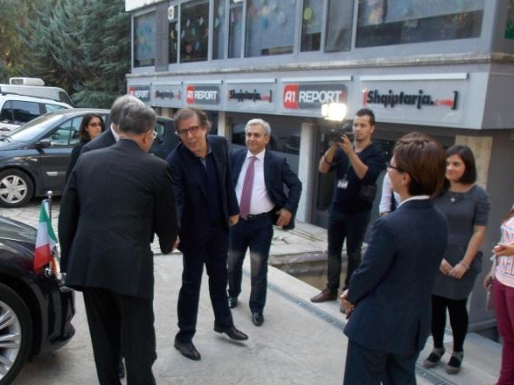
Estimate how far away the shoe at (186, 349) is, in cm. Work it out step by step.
Edge pixels: (175, 338), (200, 359)
Real size across the view ≈ 24.0 cm
Apparent size = √((200 − 175)² + (359 − 338)²) = 33 px
Focal length ≈ 590 px
Distance from the camera = focal length × real size / apparent size = 590 × 24.0 / 33 = 429.1 cm
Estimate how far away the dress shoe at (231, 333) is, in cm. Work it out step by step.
Edge pixels: (216, 325), (247, 340)
Real size across the view ≈ 27.0 cm
Apparent size = √((247 − 216)² + (340 − 325)²) = 34 px
Distance from the camera = focal length × real size / apparent size = 590 × 27.0 / 34 = 468.5 cm
